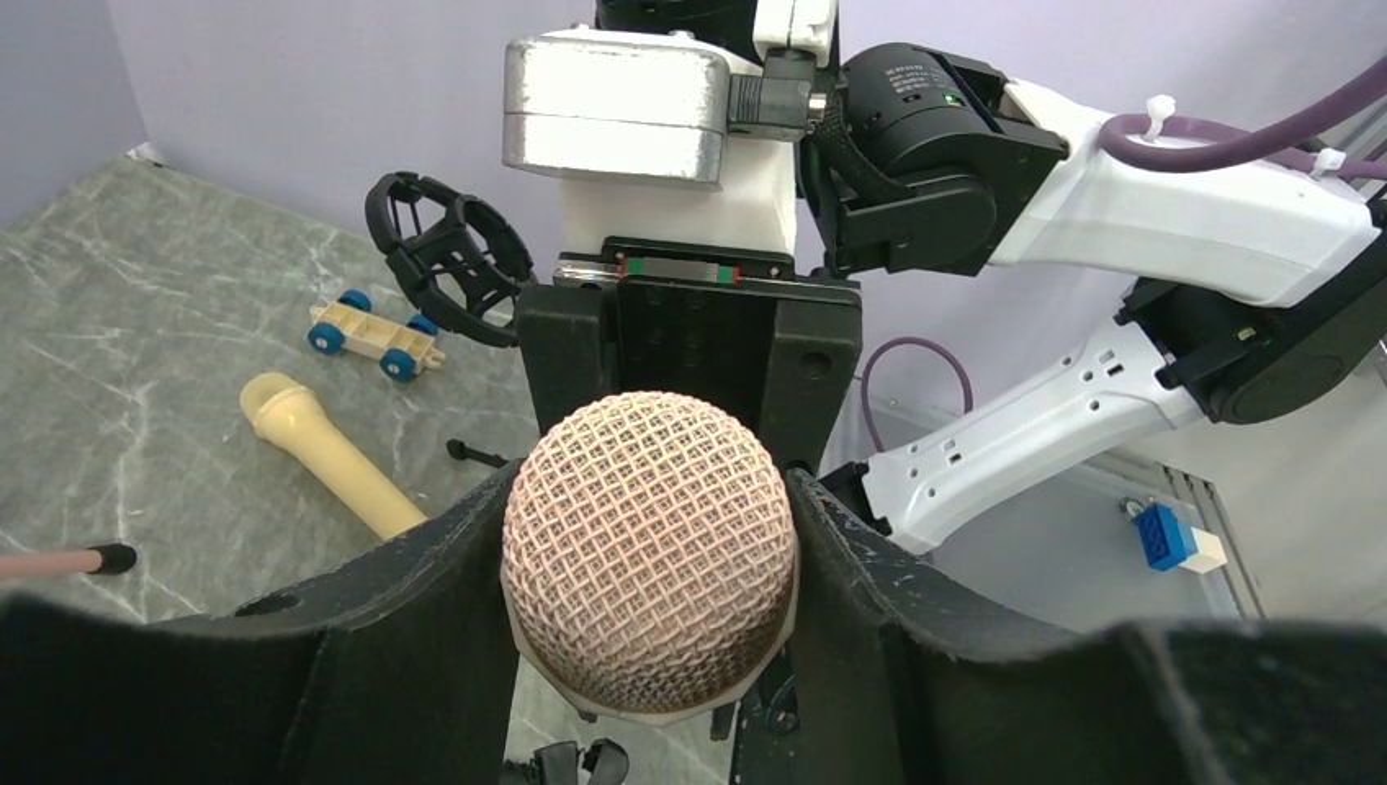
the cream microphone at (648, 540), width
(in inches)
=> 1.8 in
